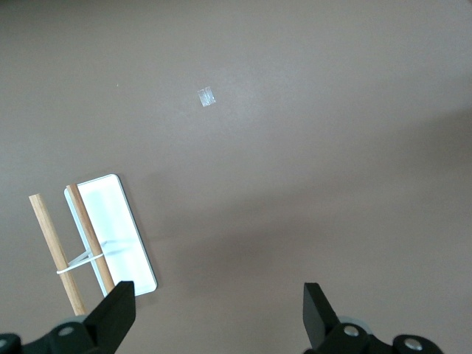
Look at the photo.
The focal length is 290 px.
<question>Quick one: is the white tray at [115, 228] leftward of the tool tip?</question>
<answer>Yes</answer>
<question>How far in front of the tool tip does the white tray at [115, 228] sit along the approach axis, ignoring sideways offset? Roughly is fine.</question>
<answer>Approximately 0.38 m.</answer>
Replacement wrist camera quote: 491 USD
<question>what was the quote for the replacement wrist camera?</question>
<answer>491 USD</answer>
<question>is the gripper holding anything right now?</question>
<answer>No, the jaws are open and there's nothing between them.</answer>
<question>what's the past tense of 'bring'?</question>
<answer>Brought</answer>
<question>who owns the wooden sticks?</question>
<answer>Can't tell from a photo.</answer>
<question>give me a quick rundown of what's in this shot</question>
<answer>A plain grey-brown surface has a white rounded rectangular item on the left, with two light wooden sticks joined by a white piece next to it. A small pale patch, maybe tape, is on the surface near the upper middle. Two black gripper fingers show along the bottom edge.</answer>
